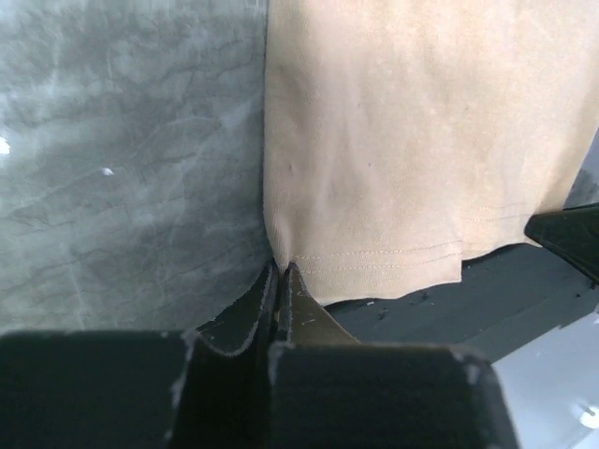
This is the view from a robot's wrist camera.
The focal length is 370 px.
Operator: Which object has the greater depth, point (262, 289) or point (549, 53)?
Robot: Point (549, 53).
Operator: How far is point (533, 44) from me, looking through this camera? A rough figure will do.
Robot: 0.17 m.
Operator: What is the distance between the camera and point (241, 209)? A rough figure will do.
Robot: 0.13 m.
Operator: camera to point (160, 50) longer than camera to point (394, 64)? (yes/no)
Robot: No.
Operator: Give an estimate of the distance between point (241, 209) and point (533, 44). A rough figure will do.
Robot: 0.16 m.
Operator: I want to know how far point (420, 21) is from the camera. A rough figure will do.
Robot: 0.14 m.
